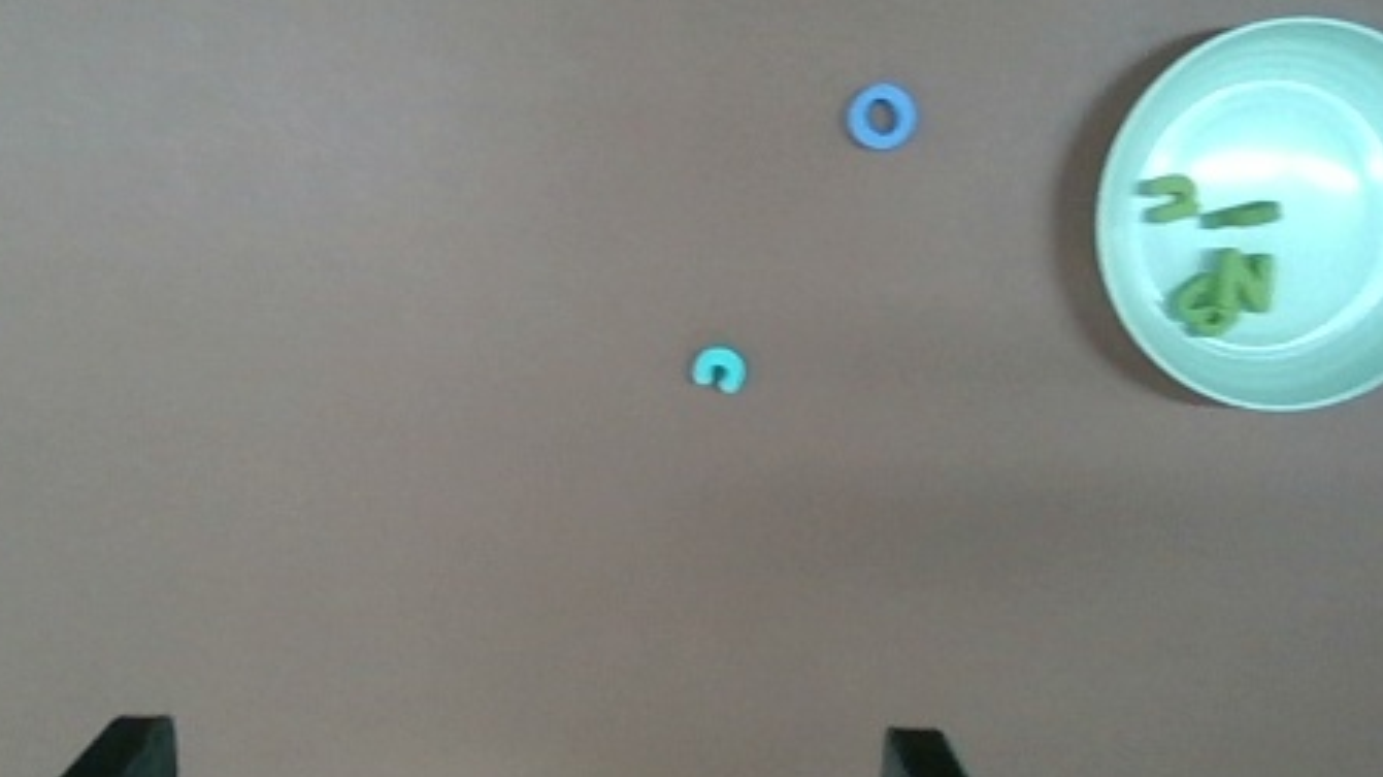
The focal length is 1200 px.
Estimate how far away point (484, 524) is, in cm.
64.0
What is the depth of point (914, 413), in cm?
63.6
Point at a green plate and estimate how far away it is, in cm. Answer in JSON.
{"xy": [1288, 286], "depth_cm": 62.4}
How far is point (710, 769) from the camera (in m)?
0.655
